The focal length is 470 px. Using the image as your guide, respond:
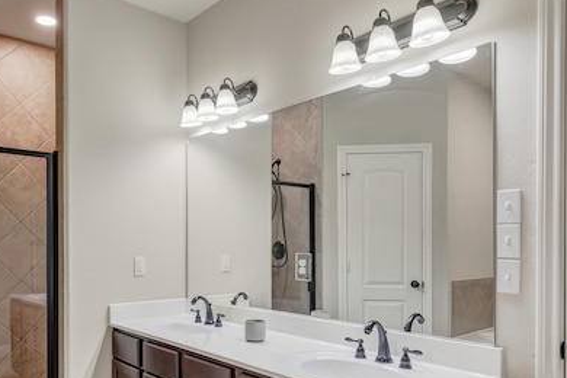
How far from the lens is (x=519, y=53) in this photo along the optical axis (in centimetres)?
187

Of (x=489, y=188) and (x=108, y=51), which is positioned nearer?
(x=489, y=188)

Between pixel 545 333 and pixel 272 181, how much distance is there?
1539mm

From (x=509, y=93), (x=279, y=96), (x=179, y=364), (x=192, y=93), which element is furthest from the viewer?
(x=192, y=93)

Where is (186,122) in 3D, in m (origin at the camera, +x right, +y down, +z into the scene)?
(-0.66, -0.44, 3.14)

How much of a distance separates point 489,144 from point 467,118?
0.48 ft

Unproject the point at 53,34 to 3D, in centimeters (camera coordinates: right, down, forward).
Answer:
(-177, -119, 348)

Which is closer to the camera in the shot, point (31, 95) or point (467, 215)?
point (467, 215)

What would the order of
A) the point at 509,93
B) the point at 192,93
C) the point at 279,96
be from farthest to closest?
the point at 192,93 → the point at 279,96 → the point at 509,93

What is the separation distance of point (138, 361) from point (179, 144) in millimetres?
1518

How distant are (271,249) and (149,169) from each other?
3.39 ft

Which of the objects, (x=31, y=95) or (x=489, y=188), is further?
(x=31, y=95)

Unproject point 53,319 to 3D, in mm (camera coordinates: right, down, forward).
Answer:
(-1414, 797, 2654)

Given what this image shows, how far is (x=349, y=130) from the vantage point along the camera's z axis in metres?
2.38

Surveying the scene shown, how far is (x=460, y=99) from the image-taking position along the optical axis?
2.04 meters

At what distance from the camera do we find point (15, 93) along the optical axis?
3407 mm

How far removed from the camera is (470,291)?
6.32 feet

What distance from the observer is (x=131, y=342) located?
261cm

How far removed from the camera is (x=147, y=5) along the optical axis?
315cm

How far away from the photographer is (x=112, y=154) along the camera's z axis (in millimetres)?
2915

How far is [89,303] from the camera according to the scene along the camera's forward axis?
2.70m

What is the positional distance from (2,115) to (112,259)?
151 centimetres

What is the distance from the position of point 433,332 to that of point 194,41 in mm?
2473
